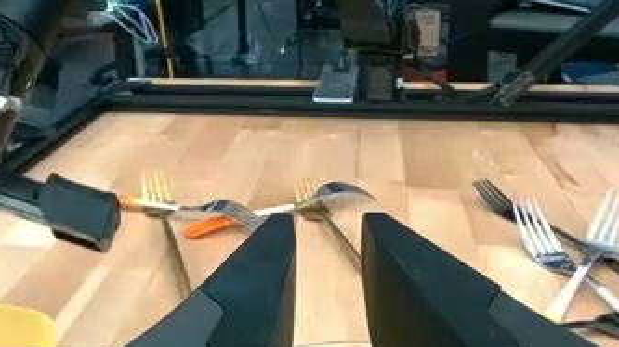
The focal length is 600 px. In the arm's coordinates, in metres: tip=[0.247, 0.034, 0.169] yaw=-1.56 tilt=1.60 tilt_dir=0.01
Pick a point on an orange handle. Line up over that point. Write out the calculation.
Orange handle: at (199, 229)
Where the gripper would land: below the picture
Offset right in the picture ≈ -0.068 m
Offset up in the picture ≈ 0.344 m
Picture right, in the arm's axes = (cos(yaw), sin(yaw)) = (cos(-1.56), sin(-1.56)) = (0.011, -1.000)
Picture up, in the arm's axes = (-sin(yaw), cos(yaw)) = (1.000, 0.011)
Move = offset right · picture right + offset up · picture up = -0.068 · (0.011, -1.000) + 0.344 · (1.000, 0.011) = (0.343, 0.072) m
Goal = tip + move = (0.247, 0.034) + (0.343, 0.072) = (0.590, 0.106) m
Length of the move = √(0.343² + 0.072²) = 0.350 m
Lined up to begin with (within 0.02 m)? 0.350 ≥ 0.02, so no
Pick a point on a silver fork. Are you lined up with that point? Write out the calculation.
Silver fork: at (538, 238)
Where the gripper would land: below the picture
Offset right in the picture ≈ 0.194 m
Offset up in the picture ≈ 0.313 m
Picture right, in the arm's axes = (cos(yaw), sin(yaw)) = (cos(-1.56), sin(-1.56)) = (0.011, -1.000)
Picture up, in the arm's axes = (-sin(yaw), cos(yaw)) = (1.000, 0.011)
Move = offset right · picture right + offset up · picture up = 0.194 · (0.011, -1.000) + 0.313 · (1.000, 0.011) = (0.315, -0.191) m
Goal = tip + move = (0.247, 0.034) + (0.315, -0.191) = (0.562, -0.157) m
Length of the move = √(0.315² + (-0.191)²) = 0.368 m
Lined up (within 0.02 m)? 0.368 ≥ 0.02, so no
